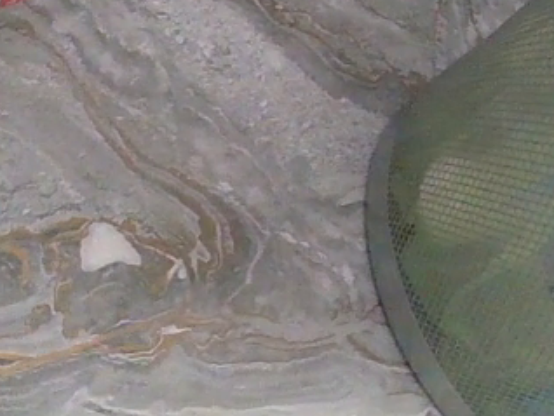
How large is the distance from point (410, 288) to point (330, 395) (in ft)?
0.182

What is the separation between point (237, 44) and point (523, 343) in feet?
0.578

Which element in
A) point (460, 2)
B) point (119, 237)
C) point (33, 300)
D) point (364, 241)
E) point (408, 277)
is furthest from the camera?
point (460, 2)

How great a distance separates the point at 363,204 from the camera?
314mm

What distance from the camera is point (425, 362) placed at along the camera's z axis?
283 millimetres

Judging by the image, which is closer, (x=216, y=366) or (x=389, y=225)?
(x=216, y=366)

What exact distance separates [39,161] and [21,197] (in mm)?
16

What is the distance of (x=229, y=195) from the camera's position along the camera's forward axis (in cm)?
27.8

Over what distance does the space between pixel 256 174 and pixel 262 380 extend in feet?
0.279

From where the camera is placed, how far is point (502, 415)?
0.886ft

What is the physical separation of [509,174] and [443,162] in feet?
0.118

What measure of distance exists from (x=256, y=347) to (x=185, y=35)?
137 millimetres

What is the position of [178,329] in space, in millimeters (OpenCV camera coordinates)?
(-35, 44, 246)

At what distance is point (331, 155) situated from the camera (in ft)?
1.035

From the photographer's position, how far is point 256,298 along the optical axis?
0.267 metres

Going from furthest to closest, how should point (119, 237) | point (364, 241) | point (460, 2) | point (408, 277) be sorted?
point (460, 2) > point (364, 241) > point (408, 277) > point (119, 237)

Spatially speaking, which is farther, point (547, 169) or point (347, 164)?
point (347, 164)

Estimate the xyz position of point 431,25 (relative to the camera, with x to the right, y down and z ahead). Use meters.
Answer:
(0.090, -0.106, 0.394)

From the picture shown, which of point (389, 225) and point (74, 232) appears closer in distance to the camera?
point (74, 232)

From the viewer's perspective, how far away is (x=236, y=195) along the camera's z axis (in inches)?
11.02

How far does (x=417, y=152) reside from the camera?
292mm

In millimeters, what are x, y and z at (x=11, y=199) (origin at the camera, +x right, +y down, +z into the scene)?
(-90, -3, 233)

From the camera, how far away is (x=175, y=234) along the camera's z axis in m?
0.259
